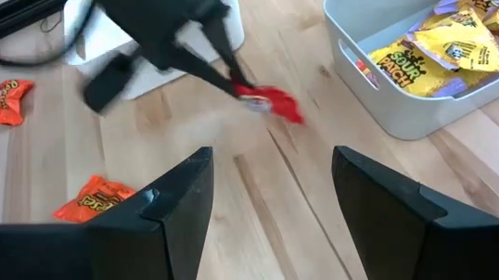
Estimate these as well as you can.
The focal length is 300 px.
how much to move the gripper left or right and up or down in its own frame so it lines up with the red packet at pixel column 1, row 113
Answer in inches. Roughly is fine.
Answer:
13in to the left, 3in down
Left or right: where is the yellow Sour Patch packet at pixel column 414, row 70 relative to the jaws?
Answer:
right
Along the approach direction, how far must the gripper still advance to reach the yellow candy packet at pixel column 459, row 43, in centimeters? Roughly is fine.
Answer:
16cm
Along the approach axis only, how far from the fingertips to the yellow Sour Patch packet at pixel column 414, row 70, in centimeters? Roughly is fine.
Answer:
17cm
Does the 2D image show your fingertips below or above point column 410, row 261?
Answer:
above
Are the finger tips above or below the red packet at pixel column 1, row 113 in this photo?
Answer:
below
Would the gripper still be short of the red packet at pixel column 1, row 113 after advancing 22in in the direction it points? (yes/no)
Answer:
no
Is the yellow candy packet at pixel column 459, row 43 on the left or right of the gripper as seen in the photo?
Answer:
right
